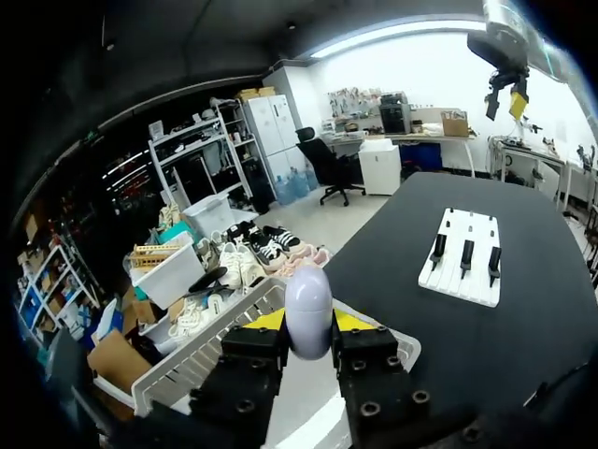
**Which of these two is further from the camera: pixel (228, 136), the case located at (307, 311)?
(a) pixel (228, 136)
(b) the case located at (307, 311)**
(a)

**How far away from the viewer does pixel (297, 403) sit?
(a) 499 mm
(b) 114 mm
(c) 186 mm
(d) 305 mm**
(c)

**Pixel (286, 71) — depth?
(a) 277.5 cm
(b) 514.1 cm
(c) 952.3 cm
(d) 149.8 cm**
(a)

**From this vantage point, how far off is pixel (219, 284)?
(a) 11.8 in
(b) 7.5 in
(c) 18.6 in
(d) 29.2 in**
(d)

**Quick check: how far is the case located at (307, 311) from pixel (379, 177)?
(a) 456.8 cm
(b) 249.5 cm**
(b)

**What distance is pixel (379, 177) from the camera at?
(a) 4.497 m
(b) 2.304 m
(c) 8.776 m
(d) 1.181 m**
(b)

